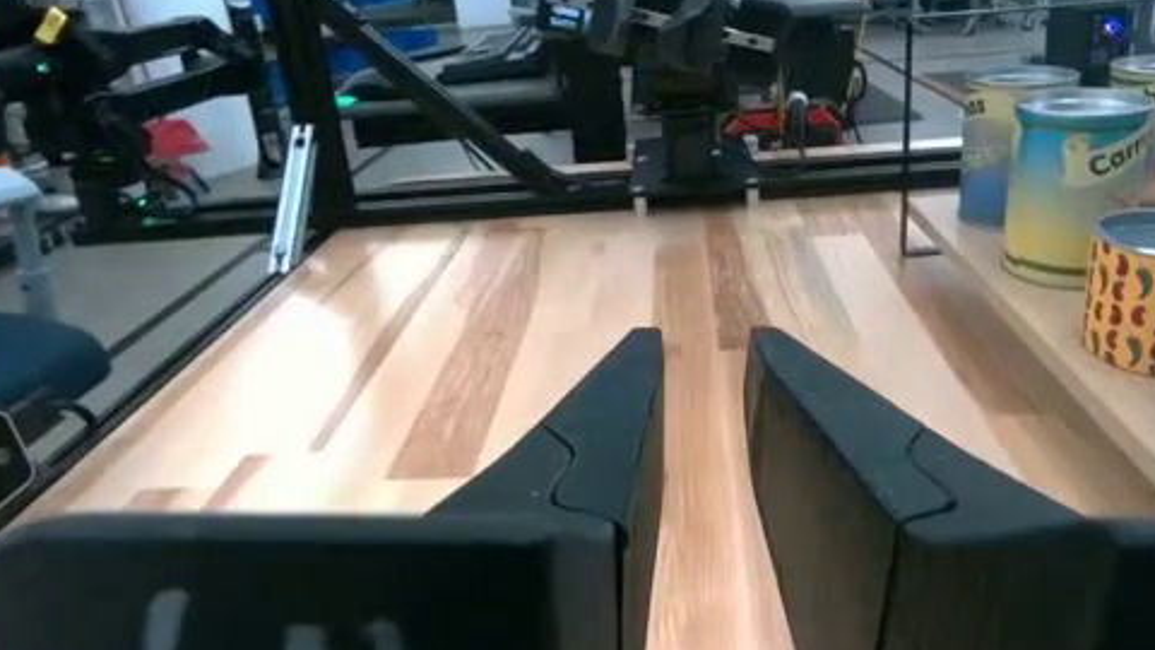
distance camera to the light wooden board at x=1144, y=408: 0.324 m
